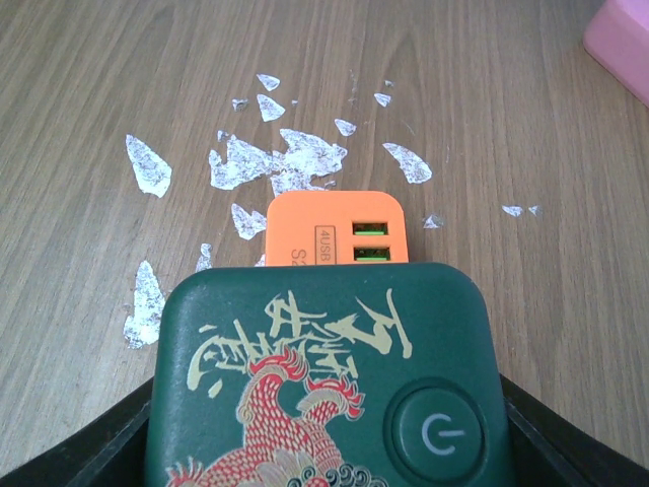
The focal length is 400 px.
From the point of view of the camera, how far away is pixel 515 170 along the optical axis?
19.0cm

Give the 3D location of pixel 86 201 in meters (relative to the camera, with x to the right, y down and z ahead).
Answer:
(-0.103, -0.019, 0.169)

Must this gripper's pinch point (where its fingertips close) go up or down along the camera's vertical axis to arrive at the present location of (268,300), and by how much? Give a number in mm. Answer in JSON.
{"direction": "up", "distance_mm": 24}

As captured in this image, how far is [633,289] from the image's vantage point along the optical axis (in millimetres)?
170

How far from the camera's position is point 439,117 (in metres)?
0.20

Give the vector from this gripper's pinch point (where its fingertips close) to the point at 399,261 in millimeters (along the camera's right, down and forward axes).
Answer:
(24, -27, 39)

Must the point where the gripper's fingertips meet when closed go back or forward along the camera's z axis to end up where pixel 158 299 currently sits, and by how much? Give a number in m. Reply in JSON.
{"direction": "forward", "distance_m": 0.059}

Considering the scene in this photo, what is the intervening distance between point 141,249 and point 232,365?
0.12 m

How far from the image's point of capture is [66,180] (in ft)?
0.56

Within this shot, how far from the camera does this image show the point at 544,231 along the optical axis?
0.18 m

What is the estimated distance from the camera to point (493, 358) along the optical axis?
65 millimetres

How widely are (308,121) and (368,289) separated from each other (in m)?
0.14

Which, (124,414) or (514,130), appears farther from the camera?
(514,130)

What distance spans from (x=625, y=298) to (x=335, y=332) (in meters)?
0.17

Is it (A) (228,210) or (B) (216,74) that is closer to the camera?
(A) (228,210)

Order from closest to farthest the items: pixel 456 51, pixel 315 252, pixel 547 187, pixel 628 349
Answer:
pixel 315 252 < pixel 628 349 < pixel 547 187 < pixel 456 51

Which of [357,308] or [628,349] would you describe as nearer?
[357,308]

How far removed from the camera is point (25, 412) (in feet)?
0.45

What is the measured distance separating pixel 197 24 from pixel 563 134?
0.20 m

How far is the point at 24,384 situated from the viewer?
0.14 metres

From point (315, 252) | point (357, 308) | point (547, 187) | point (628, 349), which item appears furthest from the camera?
point (547, 187)

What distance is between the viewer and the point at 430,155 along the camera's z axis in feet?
0.62

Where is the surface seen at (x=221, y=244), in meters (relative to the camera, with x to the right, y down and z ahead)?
(-0.044, 0.000, 0.165)

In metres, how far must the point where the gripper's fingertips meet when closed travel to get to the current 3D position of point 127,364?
0.09

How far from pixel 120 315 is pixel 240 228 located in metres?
0.06

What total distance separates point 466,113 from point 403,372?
176 millimetres

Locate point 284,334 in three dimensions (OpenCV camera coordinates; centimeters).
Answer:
(-0.7, 1.4, 6.3)
